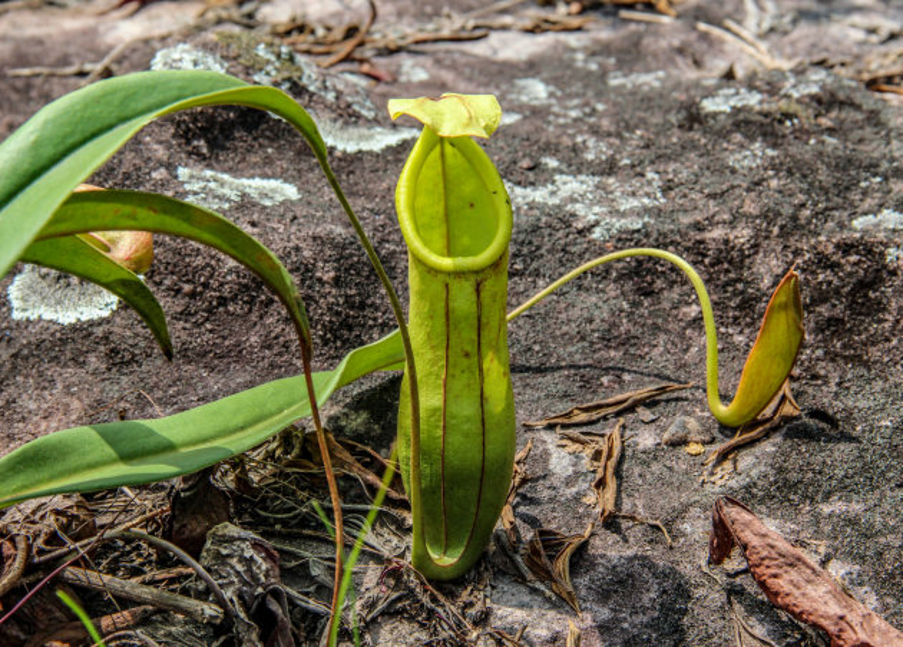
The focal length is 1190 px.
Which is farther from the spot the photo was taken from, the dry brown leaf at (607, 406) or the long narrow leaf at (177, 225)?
dry brown leaf
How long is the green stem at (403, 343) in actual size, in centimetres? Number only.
11.2
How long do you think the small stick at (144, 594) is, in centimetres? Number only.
4.9
